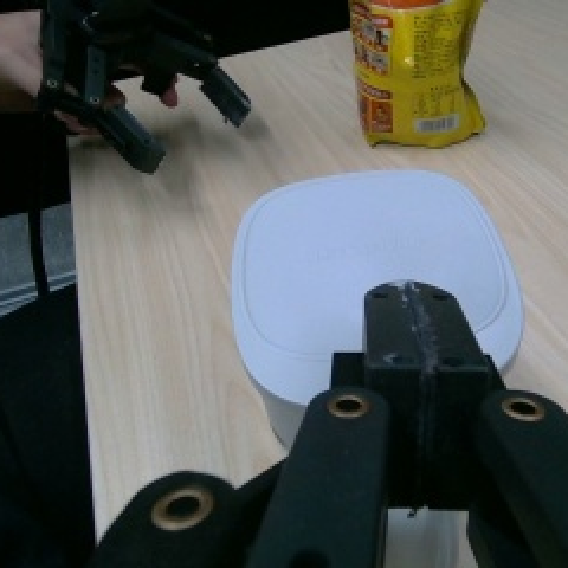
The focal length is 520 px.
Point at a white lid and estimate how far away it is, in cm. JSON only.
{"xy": [346, 233], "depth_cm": 16.6}
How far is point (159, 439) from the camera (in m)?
0.230
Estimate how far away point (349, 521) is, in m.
0.052
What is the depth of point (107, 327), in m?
0.279
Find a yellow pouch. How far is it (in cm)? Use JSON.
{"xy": [412, 34], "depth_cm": 32.8}
